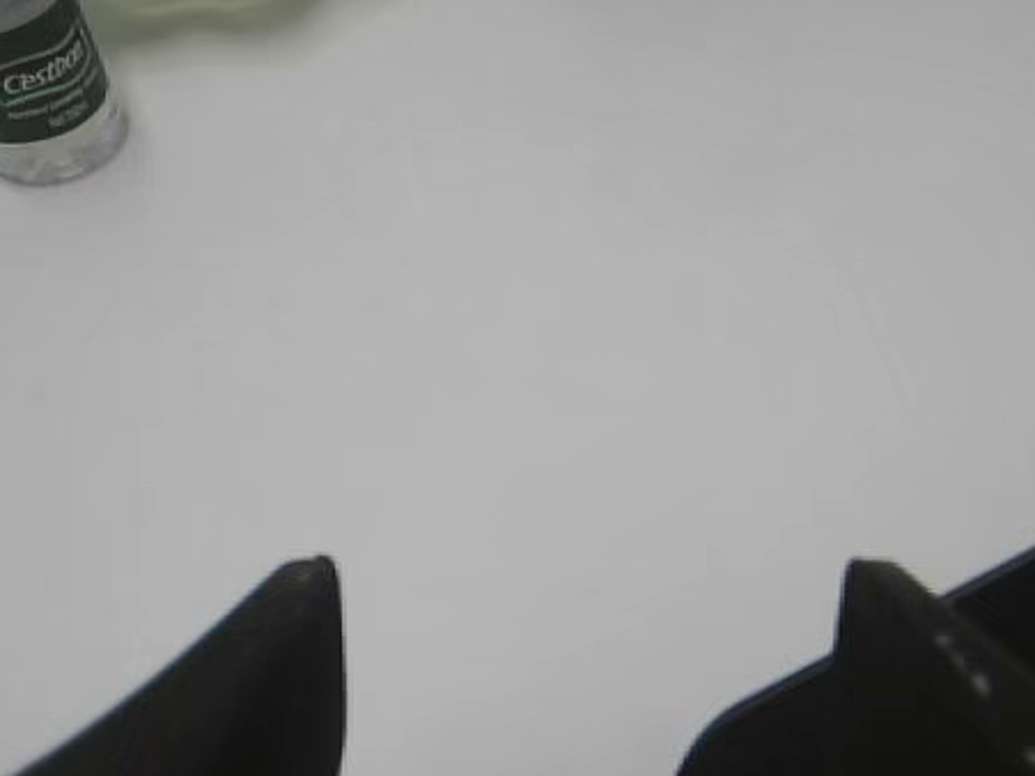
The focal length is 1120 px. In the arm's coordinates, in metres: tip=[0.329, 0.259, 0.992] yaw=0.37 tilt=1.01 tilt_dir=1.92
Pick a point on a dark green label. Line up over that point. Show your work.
Dark green label: pixel (21, 65)
Going straight down, the gripper lands: below the picture
Gap right in the picture ≈ -0.196 m
Gap up in the picture ≈ 0.284 m
Picture right, in the arm's axes = (cos(yaw), sin(yaw)) = (cos(0.37), sin(0.37)) = (0.932, 0.362)
Picture up, in the arm's axes = (-sin(yaw), cos(yaw)) = (-0.362, 0.932)
Move = gap right * picture right + gap up * picture up = -0.196 * (0.932, 0.362) + 0.284 * (-0.362, 0.932) = (-0.285, 0.194) m
Target = tip + move = (0.329, 0.259) + (-0.285, 0.194) = (0.044, 0.453) m
Length of the move = sqrt((-0.285)^2 + 0.194^2) = 0.345 m
Already lined up (within 0.02 m)? 0.345 >= 0.02, so no
